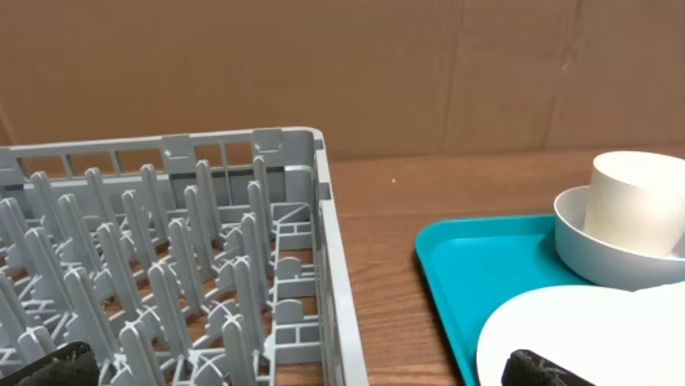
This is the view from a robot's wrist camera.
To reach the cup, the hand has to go right.
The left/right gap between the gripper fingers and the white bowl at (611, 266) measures 0.238 meters to the right.
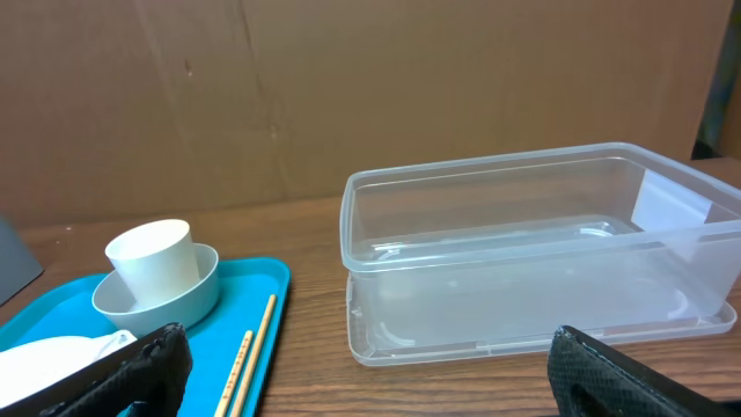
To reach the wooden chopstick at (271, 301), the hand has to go left.
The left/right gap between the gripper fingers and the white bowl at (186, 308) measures 0.174 meters to the left.
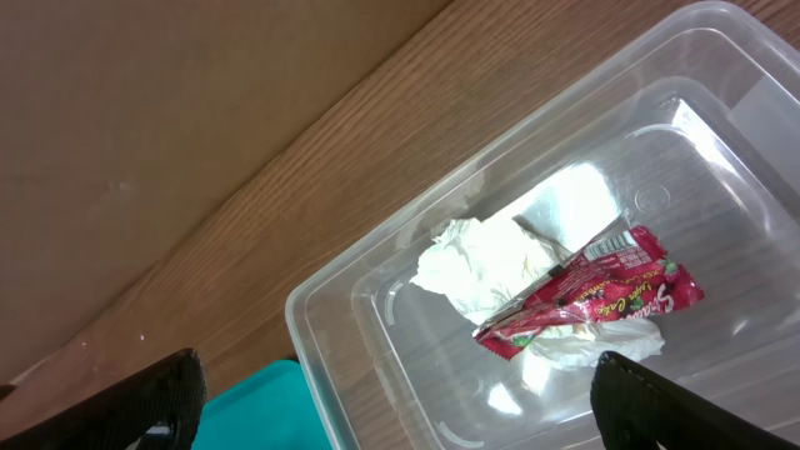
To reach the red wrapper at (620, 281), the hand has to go right.
